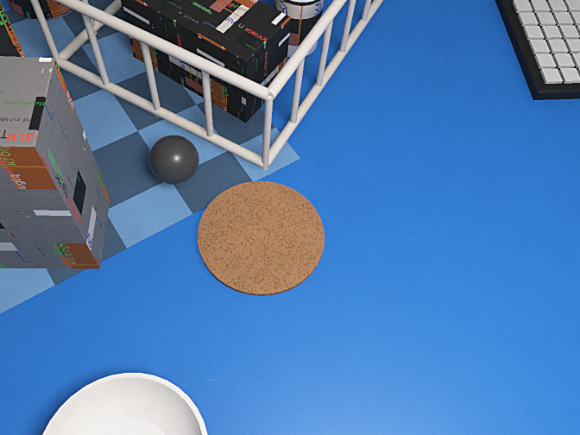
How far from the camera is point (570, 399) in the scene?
0.414 meters

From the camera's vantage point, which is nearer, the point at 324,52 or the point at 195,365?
the point at 195,365

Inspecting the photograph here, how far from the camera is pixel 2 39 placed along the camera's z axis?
445mm

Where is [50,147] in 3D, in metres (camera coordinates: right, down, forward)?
(-0.134, -0.039, 0.323)

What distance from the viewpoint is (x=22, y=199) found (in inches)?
13.56

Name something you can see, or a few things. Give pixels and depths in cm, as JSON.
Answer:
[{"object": "ball", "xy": [173, 160], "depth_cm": 44.5}, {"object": "coaster", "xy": [261, 238], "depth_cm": 45.3}, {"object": "box", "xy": [218, 40], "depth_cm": 45.3}]

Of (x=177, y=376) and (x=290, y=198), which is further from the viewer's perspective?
(x=290, y=198)

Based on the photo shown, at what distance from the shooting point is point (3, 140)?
298mm

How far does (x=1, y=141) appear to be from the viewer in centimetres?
29.8

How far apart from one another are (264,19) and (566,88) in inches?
11.60

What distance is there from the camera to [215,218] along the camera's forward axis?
459 mm

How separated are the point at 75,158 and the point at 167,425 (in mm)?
185

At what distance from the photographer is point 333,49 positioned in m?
0.565

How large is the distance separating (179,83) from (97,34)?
102 millimetres

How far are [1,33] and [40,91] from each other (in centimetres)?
16.8

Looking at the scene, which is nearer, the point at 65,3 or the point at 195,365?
the point at 195,365

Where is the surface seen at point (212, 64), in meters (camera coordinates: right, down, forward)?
(-0.056, -0.111, 0.415)

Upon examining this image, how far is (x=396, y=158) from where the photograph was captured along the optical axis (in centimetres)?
50.6
